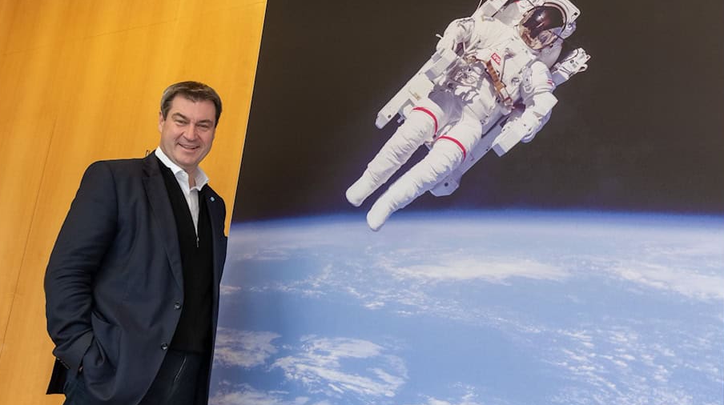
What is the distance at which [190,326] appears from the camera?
1.84 m

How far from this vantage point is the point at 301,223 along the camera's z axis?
8.18ft

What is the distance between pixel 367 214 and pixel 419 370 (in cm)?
55

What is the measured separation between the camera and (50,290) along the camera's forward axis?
1.70 m

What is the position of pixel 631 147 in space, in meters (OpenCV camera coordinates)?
(0.77, -0.16, 2.01)

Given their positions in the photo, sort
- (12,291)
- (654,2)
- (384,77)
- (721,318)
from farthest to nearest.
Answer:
(12,291) > (384,77) > (654,2) > (721,318)

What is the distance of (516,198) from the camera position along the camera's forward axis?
2.14m

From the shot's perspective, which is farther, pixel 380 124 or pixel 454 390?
pixel 380 124

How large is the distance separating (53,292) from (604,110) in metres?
1.59

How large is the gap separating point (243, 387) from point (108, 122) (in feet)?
4.65

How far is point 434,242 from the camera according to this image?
7.32ft

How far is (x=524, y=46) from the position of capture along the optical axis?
2.28 meters

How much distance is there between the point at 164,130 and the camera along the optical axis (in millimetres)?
2005

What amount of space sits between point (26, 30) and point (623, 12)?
2924mm

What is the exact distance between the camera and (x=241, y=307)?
8.27 feet

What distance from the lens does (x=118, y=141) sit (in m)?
3.07

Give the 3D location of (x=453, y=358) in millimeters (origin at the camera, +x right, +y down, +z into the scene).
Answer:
(273, 467, 2091)

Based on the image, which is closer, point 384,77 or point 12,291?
point 384,77

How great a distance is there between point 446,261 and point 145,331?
36.9 inches

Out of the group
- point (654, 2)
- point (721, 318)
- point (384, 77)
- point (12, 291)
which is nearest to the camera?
point (721, 318)

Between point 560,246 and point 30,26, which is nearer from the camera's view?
point 560,246

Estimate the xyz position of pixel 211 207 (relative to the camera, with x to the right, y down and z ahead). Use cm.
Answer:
(-43, 2, 204)

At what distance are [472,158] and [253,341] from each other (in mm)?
989
